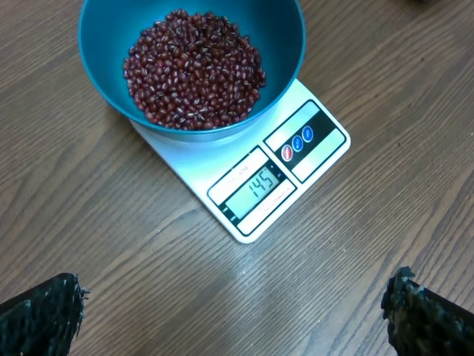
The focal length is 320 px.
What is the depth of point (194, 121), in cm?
27.1
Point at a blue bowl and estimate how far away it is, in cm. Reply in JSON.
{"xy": [115, 19], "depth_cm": 26.5}
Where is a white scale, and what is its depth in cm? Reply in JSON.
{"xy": [249, 172], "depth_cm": 29.7}
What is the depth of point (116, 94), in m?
0.256
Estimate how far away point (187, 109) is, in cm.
27.2
